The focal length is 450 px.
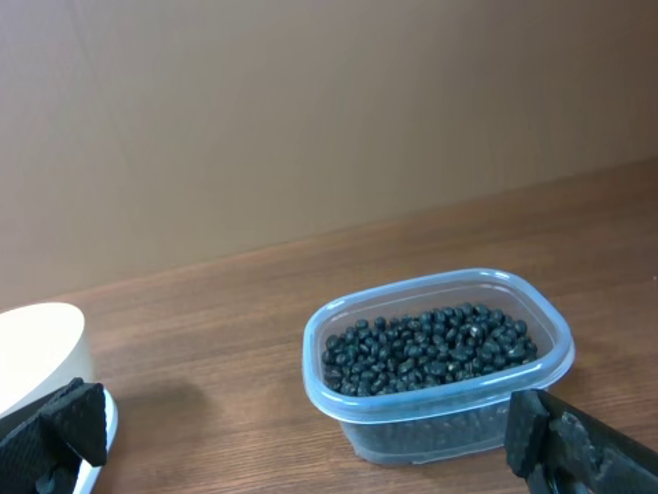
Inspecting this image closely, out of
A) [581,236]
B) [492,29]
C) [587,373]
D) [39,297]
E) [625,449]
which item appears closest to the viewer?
[625,449]

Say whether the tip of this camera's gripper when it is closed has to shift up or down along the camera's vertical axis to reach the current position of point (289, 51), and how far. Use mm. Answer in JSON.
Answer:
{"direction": "up", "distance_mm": 267}

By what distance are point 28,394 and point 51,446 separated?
9.42 inches

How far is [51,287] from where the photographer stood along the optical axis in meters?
0.644

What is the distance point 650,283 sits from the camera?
15.68 inches

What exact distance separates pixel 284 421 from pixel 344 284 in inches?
7.58

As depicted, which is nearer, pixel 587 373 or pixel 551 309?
pixel 551 309

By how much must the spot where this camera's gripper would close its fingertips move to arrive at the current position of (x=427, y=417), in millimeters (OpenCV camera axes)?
(58, 57, 148)

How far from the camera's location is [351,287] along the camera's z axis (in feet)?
1.626

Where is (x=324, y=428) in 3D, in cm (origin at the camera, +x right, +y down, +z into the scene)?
(-0.4, 13.4, 32.7)

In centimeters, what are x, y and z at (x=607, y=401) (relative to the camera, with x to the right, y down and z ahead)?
(18.4, 10.2, 30.2)

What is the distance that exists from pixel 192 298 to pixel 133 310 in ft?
0.262

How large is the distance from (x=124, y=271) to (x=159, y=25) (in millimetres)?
340

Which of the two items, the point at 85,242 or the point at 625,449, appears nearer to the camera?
the point at 625,449

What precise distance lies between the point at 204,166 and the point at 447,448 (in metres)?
0.448

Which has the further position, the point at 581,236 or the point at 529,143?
the point at 529,143

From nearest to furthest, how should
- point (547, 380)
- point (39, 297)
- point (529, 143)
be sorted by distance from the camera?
point (547, 380) < point (529, 143) < point (39, 297)

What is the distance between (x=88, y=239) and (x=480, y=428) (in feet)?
1.858

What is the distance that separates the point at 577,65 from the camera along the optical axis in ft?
1.838

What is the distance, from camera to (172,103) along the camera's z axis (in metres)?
0.540

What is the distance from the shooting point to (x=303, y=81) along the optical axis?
1.775 feet

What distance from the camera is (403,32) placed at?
0.525m

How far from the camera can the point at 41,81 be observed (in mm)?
515

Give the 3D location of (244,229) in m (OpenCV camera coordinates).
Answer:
(-0.120, -0.024, 0.625)

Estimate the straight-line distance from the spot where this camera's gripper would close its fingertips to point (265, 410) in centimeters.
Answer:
28.2

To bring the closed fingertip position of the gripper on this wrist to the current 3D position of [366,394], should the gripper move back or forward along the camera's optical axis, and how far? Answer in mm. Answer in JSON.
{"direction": "forward", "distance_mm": 182}

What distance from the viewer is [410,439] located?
0.266 m
